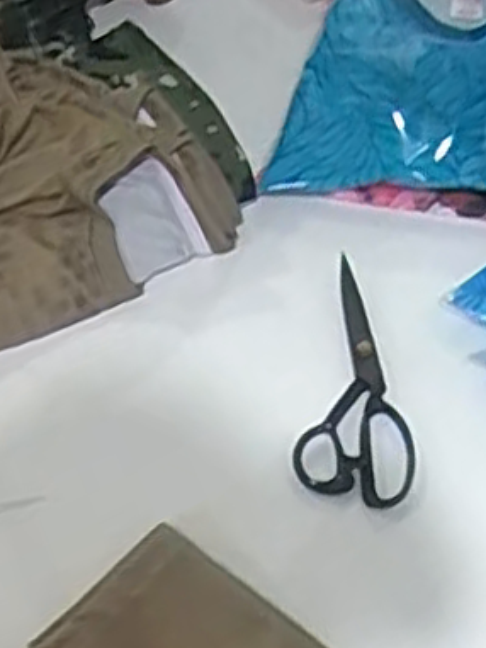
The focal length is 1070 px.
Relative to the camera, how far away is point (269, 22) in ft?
3.314

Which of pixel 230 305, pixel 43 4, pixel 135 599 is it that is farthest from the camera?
pixel 43 4

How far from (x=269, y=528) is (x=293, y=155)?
338mm

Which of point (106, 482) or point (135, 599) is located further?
point (106, 482)

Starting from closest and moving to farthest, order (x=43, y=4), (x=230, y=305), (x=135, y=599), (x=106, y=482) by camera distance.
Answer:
1. (x=135, y=599)
2. (x=106, y=482)
3. (x=230, y=305)
4. (x=43, y=4)

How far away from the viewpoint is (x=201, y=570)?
2.130 ft

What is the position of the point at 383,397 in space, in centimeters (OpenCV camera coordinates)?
(9.5, 5.0, 72.3)

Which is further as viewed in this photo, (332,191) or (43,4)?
(43,4)

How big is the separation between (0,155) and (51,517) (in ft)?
0.967

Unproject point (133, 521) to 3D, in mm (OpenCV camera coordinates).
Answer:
(-69, 125, 678)

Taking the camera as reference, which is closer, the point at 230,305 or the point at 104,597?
the point at 104,597

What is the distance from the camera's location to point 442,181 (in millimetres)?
834

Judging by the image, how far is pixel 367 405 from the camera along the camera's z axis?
28.23 inches

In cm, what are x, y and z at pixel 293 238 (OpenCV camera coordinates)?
(4.0, -6.7, 83.8)

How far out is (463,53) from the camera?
948 mm

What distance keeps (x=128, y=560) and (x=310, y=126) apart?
1.352 feet

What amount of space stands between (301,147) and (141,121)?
0.445 feet

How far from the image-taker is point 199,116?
0.850m

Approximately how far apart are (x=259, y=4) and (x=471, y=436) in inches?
20.87

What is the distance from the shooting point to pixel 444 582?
2.146ft

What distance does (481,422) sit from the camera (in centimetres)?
69.9

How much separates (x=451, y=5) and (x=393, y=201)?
0.258m

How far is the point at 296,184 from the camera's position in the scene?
87.0cm
